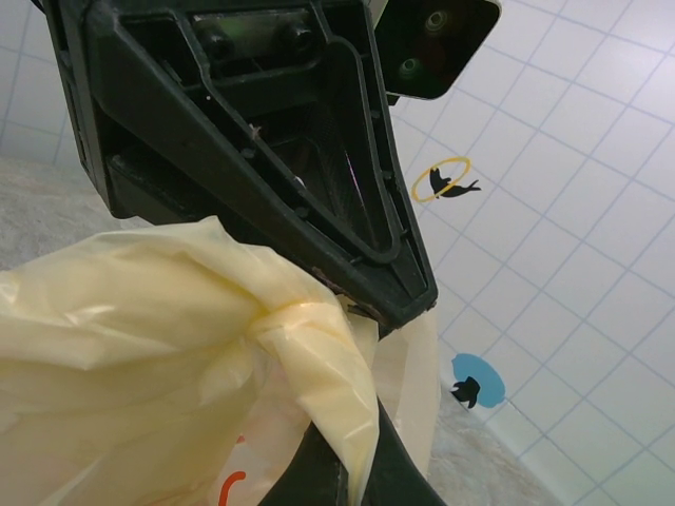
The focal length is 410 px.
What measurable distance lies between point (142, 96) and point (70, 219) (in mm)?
507

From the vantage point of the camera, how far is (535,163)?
583 mm

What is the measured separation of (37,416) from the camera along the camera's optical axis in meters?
0.09

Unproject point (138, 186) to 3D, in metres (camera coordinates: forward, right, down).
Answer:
(0.094, -0.046, -0.015)

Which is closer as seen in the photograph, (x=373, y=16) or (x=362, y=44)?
(x=362, y=44)

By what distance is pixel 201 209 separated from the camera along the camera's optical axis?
0.10m

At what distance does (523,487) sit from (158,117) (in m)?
0.58

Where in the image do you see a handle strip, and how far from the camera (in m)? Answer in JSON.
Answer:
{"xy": [327, 369], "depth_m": 0.071}

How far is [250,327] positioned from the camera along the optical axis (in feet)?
0.27

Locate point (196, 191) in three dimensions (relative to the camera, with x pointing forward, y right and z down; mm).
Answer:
(95, -34, -14)

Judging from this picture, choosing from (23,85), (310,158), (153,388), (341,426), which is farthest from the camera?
(23,85)

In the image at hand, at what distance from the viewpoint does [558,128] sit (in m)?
0.57

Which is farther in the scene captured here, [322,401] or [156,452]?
[156,452]

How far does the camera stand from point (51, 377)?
3.42 inches

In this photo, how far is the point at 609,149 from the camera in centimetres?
52.8

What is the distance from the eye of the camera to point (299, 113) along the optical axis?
12.0 cm

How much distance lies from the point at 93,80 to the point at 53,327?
0.152 feet
